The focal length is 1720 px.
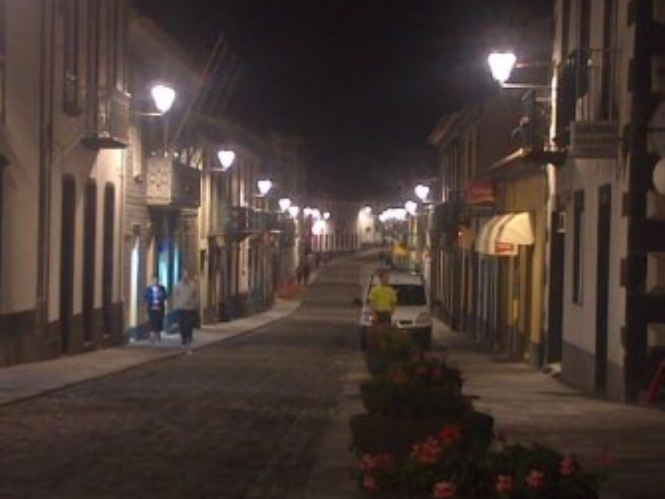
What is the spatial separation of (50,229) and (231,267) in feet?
125

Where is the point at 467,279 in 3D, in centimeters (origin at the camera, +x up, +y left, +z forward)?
(-95, -425, 5492)

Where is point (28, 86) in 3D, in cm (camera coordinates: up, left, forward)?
(303, 564, 3164)

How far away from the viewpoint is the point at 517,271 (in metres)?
39.0

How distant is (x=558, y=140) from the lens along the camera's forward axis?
27637 mm

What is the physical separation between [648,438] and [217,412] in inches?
225

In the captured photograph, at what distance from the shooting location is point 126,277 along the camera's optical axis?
4315 centimetres

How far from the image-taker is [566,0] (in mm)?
30238

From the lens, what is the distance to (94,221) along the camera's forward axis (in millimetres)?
38321

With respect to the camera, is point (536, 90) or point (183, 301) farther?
point (183, 301)

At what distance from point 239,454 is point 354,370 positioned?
1644cm

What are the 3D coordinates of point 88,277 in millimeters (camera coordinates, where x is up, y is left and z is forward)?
(-615, 5439, 37991)

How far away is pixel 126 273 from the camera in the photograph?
4316 cm

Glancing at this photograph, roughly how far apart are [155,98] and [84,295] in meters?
6.58

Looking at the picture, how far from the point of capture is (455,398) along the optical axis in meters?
13.2

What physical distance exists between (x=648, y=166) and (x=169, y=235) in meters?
32.1

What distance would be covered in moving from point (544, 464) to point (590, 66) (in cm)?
1810

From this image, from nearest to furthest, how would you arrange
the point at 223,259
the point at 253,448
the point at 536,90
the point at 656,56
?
the point at 253,448 < the point at 656,56 < the point at 536,90 < the point at 223,259

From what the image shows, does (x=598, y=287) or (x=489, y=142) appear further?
(x=489, y=142)

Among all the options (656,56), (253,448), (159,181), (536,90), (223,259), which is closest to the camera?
(253,448)

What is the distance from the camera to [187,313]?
1681 inches

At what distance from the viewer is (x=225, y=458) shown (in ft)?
53.0

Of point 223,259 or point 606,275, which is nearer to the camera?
point 606,275
